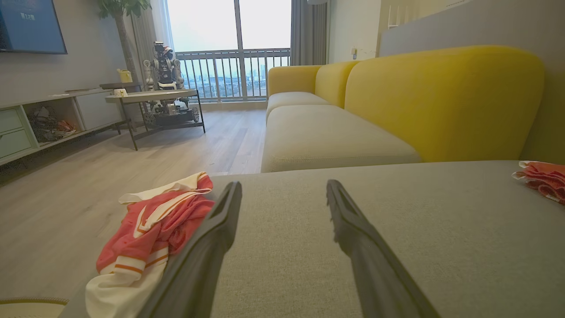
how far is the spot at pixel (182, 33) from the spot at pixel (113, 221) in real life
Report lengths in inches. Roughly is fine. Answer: 149
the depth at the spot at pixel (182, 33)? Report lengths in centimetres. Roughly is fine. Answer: 363
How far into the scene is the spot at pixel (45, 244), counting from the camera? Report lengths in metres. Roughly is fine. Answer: 0.86
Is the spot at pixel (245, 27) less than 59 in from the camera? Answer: No
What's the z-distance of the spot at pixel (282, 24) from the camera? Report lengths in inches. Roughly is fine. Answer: 142
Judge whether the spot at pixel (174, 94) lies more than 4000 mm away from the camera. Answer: No
